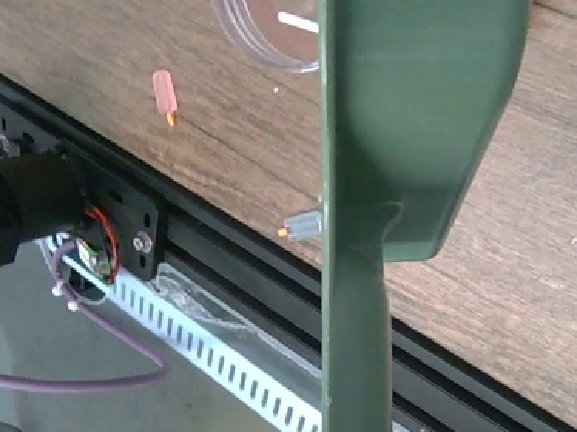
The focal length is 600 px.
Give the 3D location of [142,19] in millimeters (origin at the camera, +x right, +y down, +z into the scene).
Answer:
(-93, -126, 409)

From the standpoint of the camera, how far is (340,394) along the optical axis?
8.0 cm

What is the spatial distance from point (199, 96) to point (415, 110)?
32.3cm

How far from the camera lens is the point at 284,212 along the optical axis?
374 mm

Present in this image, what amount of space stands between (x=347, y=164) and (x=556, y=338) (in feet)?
0.773

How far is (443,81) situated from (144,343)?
46.0 cm

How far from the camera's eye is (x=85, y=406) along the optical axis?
1.952 feet

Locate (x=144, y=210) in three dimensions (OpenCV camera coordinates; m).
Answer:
(-0.101, -0.003, 0.440)

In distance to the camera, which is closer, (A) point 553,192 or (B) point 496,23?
(B) point 496,23

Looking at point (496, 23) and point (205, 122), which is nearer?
point (496, 23)

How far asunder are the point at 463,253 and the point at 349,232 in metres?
0.225

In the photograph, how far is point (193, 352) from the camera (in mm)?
463

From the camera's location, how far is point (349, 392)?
80 mm

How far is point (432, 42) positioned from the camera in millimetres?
79

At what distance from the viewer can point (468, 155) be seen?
93mm

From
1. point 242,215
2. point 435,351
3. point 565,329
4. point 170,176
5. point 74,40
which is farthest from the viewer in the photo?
point 74,40

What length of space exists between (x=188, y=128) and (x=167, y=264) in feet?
0.356

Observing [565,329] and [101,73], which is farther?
[101,73]

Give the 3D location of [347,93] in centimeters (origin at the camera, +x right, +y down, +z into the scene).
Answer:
(0.8, -1.6, 8.3)

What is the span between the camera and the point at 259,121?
1.207 feet

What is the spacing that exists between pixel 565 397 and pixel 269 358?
0.198 meters

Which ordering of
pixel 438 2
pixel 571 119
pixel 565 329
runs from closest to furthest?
1. pixel 438 2
2. pixel 571 119
3. pixel 565 329

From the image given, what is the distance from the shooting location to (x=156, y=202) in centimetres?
43.2
